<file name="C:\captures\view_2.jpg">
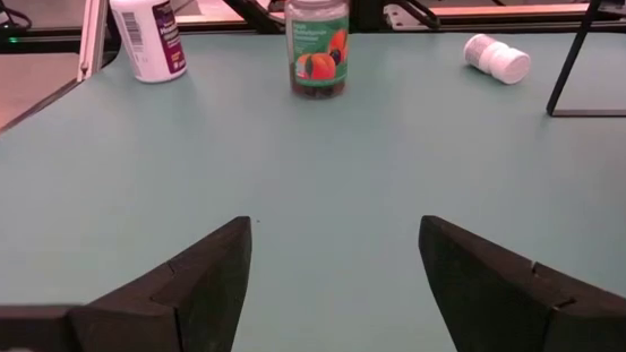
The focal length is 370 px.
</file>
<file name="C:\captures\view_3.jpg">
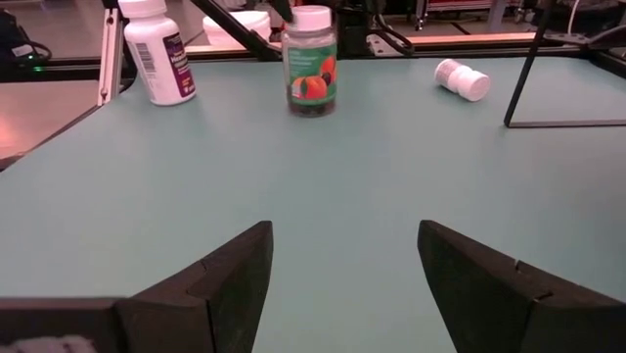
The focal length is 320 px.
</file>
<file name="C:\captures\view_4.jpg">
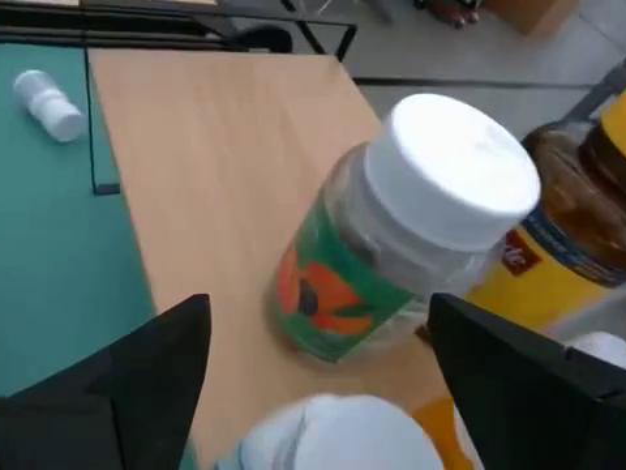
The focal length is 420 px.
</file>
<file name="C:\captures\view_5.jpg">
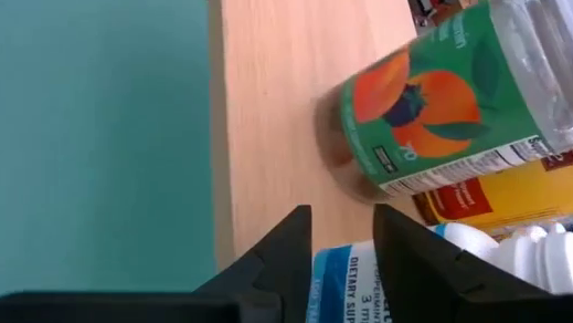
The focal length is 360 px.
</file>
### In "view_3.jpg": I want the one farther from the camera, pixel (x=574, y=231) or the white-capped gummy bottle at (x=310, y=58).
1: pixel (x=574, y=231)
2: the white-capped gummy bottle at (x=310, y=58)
2

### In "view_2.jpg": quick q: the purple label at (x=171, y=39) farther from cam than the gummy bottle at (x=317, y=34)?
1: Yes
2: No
1

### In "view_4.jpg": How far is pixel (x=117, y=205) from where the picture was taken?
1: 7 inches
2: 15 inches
2

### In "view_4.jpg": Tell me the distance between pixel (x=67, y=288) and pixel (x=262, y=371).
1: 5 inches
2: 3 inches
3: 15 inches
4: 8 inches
4

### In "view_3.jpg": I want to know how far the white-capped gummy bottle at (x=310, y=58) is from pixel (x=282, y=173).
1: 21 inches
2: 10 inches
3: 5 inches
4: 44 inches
3

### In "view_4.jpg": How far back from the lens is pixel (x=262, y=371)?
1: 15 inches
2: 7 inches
2

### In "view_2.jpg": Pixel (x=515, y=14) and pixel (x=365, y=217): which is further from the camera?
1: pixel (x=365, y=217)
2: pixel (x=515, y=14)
2

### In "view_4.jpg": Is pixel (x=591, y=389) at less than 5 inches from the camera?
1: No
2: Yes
2

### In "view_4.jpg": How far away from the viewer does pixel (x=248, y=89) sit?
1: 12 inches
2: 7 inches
1

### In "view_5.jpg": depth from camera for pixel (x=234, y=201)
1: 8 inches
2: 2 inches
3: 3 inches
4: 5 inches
4

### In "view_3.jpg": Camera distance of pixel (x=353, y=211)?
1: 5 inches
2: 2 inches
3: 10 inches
3

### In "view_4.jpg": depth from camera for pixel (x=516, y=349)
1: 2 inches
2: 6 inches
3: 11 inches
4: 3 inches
4

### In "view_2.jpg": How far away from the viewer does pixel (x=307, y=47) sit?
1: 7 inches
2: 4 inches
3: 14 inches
3

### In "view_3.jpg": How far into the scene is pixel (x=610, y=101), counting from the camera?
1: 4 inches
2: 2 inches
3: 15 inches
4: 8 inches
3

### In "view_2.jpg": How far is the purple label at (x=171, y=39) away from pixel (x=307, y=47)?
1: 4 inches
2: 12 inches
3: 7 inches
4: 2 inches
3

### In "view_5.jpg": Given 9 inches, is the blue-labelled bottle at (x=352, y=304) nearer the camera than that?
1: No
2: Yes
2

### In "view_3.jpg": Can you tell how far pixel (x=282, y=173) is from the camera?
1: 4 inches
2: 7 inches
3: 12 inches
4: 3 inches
3

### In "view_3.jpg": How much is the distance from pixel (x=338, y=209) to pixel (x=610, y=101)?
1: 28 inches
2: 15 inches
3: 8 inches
2

